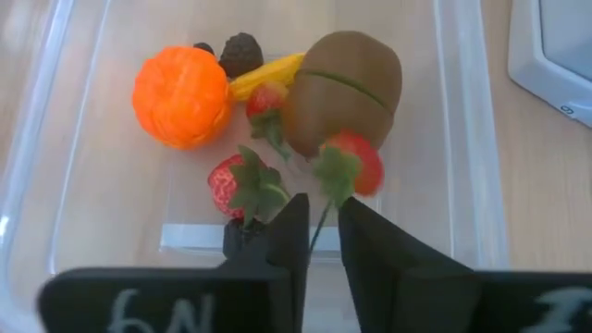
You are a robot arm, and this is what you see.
the point at (357, 248) depth value: 8.5 centimetres
the dark berry located at (239, 52) depth value: 15.9 centimetres
the point at (467, 67) depth value: 17.2 centimetres
the brown kiwi located at (344, 81) depth value: 12.6 centimetres
the point at (353, 102) depth value: 12.4 centimetres
the point at (371, 50) depth value: 13.1 centimetres
the point at (79, 41) depth value: 20.6 centimetres
